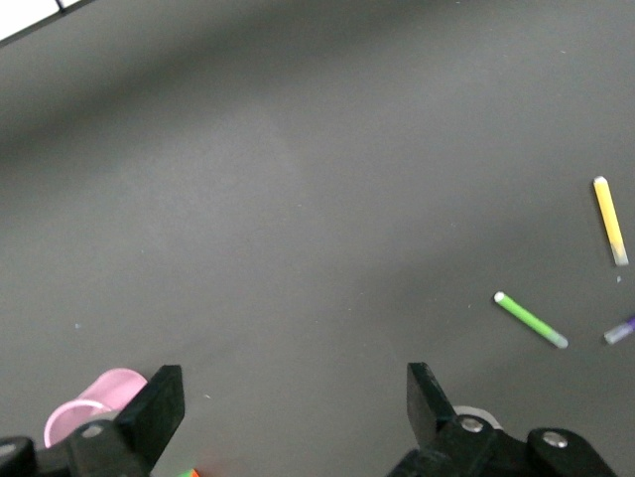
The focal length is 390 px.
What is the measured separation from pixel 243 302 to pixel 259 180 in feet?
0.56

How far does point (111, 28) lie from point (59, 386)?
489 mm

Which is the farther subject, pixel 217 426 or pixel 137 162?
pixel 217 426

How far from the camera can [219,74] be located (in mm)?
507

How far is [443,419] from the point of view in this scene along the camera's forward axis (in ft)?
0.37

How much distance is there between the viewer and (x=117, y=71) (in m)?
0.50

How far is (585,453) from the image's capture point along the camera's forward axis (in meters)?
0.09

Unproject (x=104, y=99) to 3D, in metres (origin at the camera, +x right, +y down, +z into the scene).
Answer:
(-0.284, -0.188, 0.501)

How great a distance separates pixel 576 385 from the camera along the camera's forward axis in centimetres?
58.5

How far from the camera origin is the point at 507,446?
10.2 cm

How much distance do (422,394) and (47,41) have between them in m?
0.61

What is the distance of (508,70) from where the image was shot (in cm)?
53.1

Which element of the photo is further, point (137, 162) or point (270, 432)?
point (270, 432)

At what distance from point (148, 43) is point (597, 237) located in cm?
68.5

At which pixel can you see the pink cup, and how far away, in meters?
(91,405), 0.477 meters

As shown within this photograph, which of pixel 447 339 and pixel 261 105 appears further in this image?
pixel 447 339

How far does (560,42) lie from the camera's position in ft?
1.74

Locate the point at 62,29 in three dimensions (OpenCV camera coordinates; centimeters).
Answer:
(-33.2, -27.4, 49.0)
